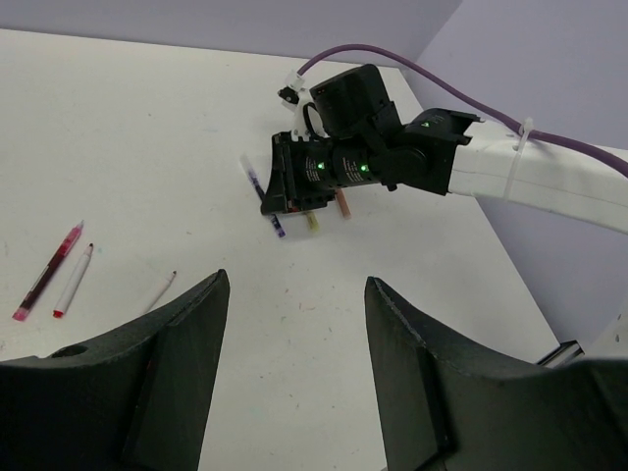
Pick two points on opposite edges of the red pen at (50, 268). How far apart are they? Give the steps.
True size ≈ 12.2 cm
Edge pixels: (16, 320), (82, 221)
Apparent size = sqrt((82 - 16)^2 + (320 - 221)^2) = 119 px
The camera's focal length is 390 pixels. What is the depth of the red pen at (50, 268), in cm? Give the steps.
Distance = focal length * true size / apparent size = 390 * 12.2 / 119 = 40.0 cm
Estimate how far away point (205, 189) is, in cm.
53.5
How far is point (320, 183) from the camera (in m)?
0.453
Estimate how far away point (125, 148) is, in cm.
50.9
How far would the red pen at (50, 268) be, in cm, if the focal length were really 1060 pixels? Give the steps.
Distance = focal length * true size / apparent size = 1060 * 12.2 / 119 = 108.7 cm
